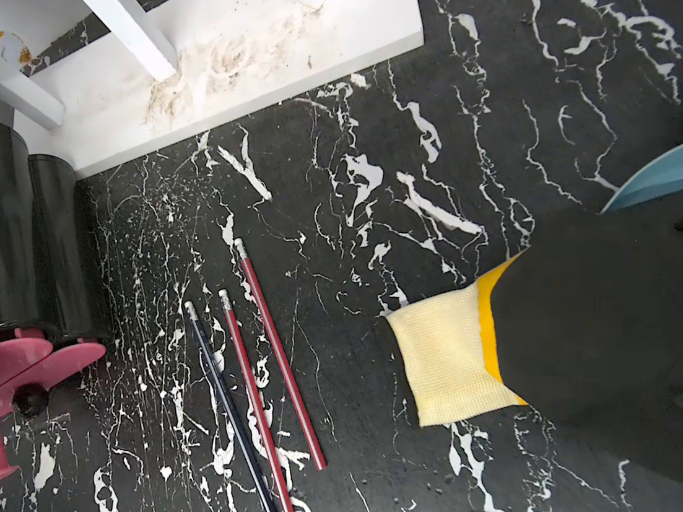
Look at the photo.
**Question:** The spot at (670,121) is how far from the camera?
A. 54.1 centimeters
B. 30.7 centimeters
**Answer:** B

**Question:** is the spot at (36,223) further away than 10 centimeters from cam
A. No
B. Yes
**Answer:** B

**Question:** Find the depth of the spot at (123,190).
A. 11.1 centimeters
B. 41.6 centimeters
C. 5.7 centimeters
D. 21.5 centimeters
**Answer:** B

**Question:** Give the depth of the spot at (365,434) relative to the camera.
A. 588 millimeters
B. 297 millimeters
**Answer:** B

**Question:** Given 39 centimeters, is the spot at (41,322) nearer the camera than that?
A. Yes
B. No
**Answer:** A

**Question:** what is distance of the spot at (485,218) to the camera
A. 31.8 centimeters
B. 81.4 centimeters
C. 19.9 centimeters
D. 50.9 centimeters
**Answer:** A

